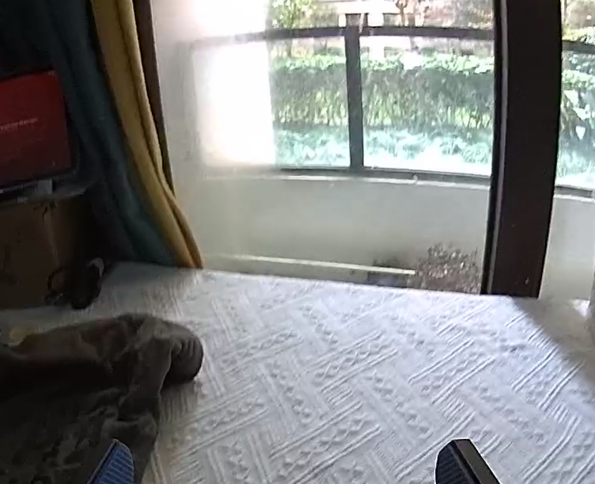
How far off is the bed at x=329, y=451 from whoever took this picture (meters)?
0.316 m.

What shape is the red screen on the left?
The red screen looks rectangular.

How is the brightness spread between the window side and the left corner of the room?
Bright at the window, dim in the corner.

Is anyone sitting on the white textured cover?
No, nobody is sitting on it.

